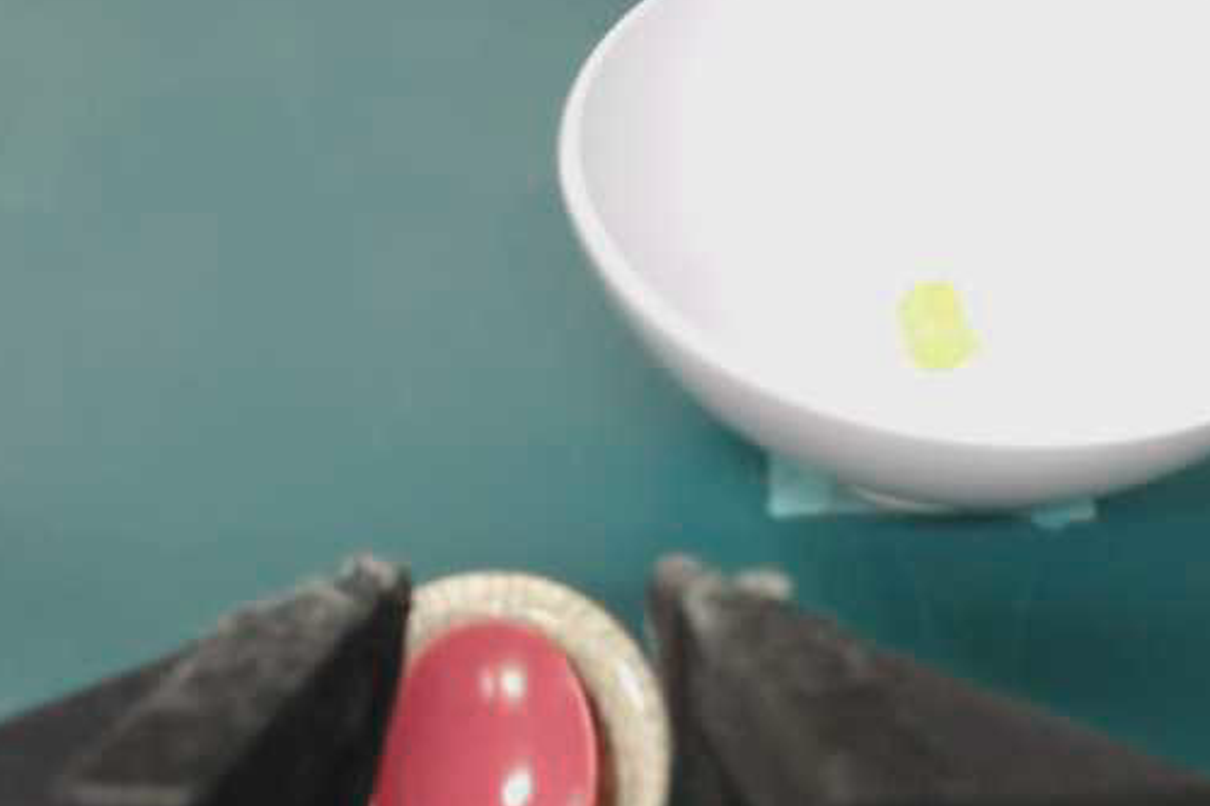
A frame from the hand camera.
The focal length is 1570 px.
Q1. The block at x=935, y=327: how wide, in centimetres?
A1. roughly 1.4 centimetres

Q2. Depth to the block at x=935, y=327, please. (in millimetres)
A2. roughly 326 millimetres

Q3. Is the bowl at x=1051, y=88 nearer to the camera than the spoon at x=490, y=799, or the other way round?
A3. the spoon

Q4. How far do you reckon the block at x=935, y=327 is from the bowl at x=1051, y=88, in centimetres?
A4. roughly 7.3 centimetres

